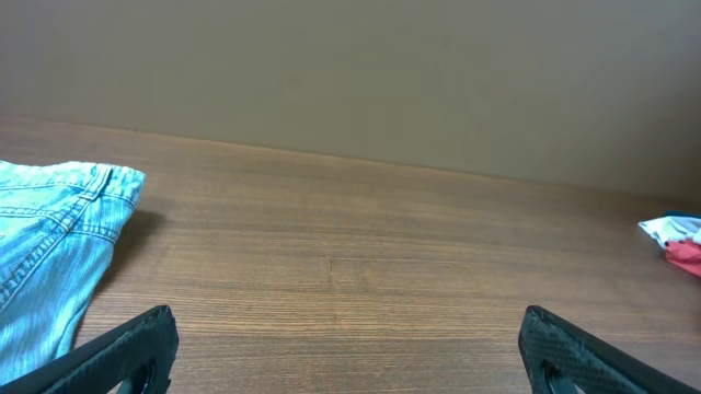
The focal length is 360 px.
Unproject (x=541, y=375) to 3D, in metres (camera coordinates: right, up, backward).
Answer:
(0.046, -0.043, -0.085)

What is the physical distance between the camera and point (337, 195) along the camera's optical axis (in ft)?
1.668

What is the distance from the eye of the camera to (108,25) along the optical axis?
0.469m

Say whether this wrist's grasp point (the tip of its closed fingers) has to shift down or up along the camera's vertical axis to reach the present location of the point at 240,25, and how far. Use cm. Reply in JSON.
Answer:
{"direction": "up", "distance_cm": 27.4}

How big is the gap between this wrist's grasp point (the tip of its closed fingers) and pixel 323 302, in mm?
243

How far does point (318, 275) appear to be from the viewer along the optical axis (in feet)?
1.179

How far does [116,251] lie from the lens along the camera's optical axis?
33.1 cm

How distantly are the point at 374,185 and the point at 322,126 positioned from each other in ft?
0.440

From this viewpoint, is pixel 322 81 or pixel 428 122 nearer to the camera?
pixel 322 81

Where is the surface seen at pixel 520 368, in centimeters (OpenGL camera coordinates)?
(14.8, -15.0, -30.9)

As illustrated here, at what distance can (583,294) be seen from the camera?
421 millimetres

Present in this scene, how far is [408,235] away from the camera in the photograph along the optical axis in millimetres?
455

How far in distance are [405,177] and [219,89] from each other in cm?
32.6

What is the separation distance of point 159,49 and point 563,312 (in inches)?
24.08

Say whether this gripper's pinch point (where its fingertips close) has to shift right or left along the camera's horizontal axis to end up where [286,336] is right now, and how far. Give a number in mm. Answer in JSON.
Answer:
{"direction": "left", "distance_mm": 52}

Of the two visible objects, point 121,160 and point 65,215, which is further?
point 121,160

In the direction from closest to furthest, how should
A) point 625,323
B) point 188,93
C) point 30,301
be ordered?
point 30,301
point 625,323
point 188,93

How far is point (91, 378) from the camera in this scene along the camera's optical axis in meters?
0.065

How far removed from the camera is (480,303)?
14.63 inches

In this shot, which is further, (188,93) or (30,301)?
(188,93)

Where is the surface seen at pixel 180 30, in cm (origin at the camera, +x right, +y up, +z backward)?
(-23.5, 23.1, -48.4)

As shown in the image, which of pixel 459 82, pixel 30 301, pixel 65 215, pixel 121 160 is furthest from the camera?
pixel 459 82

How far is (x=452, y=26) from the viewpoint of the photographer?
53.1 centimetres

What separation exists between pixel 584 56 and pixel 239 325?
2.156 feet

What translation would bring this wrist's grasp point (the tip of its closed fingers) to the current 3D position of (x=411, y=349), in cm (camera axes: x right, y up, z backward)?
(5.2, -9.6, -20.9)

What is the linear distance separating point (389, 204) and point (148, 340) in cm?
44.7

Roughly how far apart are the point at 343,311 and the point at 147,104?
1.440 ft
